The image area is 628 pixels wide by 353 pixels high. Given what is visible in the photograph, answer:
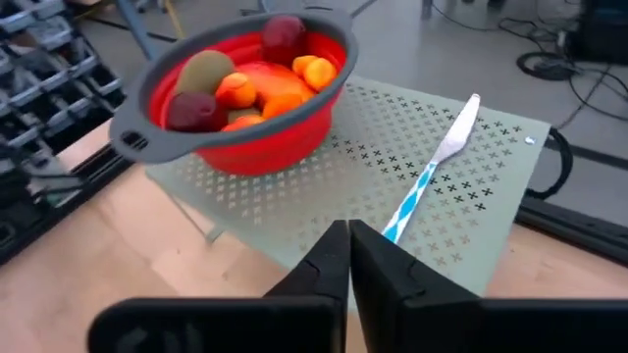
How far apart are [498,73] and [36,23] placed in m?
2.678

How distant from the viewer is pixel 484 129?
28.7cm

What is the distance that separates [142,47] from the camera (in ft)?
7.849

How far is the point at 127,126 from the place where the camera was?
0.784 ft

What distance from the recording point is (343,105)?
13.49 inches

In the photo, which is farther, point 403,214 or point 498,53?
point 498,53

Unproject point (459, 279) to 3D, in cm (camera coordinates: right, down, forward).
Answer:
(9.4, 6.7, 20.5)

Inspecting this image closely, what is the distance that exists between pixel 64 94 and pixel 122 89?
0.328 m

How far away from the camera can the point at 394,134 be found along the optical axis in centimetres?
30.1

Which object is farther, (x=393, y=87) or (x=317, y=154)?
(x=393, y=87)

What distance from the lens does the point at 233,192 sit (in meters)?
0.286

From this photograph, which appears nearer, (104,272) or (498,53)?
(104,272)

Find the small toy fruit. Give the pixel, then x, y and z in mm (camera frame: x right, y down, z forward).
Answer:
(245, 83), at (-61, -81, 273)

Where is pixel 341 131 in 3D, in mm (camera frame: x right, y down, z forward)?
(26, -46, 316)

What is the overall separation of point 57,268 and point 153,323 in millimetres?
564

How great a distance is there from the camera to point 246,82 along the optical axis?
0.897ft

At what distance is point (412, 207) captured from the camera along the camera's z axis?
24.6 cm

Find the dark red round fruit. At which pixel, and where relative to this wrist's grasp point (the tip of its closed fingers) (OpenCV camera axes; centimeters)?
(285, 34), offset (-4.0, -15.7, 19.6)

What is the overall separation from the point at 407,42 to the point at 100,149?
2388mm
